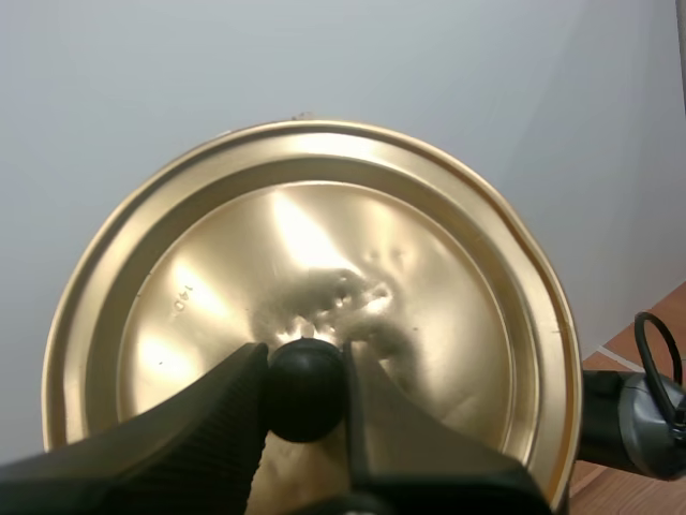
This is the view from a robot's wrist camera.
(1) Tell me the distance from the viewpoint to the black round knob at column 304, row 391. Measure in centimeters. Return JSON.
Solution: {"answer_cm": 11.7}
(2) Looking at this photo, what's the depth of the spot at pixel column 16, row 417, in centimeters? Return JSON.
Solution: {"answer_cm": 40.7}
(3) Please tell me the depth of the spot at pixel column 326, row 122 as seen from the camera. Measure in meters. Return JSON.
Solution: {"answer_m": 0.141}
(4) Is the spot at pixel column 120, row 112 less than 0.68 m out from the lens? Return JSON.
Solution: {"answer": true}
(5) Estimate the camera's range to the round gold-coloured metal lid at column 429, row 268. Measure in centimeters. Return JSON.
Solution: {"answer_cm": 14.5}
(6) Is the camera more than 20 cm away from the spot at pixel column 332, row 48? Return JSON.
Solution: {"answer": true}
